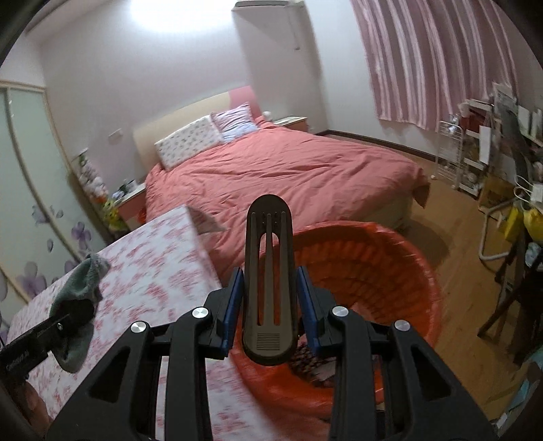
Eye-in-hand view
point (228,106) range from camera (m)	2.08
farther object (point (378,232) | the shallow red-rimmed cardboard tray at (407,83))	Shallow red-rimmed cardboard tray not found.
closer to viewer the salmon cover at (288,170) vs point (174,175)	salmon cover at (288,170)
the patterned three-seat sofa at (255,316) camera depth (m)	Patterned three-seat sofa not visible.
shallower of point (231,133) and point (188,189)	point (188,189)
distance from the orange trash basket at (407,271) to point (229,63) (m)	2.63
